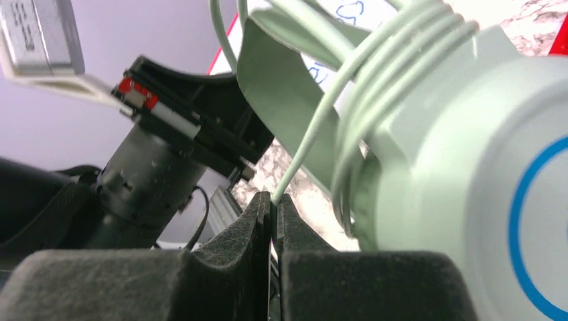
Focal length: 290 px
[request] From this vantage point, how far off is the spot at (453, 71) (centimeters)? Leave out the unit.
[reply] 8.7
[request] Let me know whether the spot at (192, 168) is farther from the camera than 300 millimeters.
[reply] No.
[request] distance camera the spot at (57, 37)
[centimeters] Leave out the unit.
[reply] 13.9
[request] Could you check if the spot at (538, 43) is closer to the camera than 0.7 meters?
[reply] Yes.
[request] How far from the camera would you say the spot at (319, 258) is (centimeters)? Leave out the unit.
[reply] 3.3
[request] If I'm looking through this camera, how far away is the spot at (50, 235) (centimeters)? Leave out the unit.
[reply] 16.0
